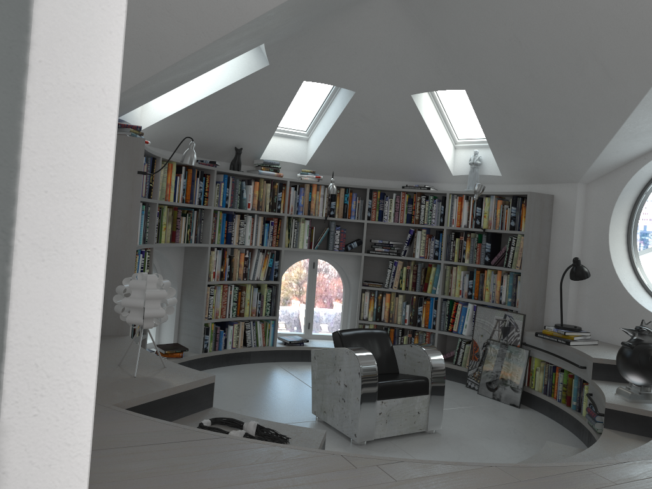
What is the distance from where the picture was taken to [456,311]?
6.13m

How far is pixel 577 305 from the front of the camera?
18.1 ft

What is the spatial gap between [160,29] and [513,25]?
2.65m

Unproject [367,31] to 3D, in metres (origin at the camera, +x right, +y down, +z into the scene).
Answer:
(0.37, -1.74, 5.02)

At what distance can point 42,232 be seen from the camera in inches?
41.5

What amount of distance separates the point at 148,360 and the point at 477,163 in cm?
417

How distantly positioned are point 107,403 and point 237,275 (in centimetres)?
355

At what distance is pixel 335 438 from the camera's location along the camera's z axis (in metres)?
4.16

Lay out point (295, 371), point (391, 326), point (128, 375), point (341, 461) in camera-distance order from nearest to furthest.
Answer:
1. point (341, 461)
2. point (128, 375)
3. point (295, 371)
4. point (391, 326)

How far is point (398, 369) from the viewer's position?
4706 millimetres

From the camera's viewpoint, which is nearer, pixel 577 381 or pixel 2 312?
pixel 2 312

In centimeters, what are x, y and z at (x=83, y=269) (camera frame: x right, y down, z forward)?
(-47, 8, 109)

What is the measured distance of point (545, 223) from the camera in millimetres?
5647

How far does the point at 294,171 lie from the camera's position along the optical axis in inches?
263

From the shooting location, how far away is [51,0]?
1.05 m

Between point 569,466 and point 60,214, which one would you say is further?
point 569,466

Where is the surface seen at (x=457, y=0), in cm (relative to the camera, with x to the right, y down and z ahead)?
(101, -174, 434)

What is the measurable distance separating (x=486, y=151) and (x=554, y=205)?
969 mm

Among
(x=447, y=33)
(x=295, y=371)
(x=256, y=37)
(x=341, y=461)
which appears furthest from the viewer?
(x=295, y=371)

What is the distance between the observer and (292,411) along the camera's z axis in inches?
185

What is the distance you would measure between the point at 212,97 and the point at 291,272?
28131mm

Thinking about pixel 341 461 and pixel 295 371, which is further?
pixel 295 371

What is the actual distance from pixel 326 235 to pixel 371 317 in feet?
3.63
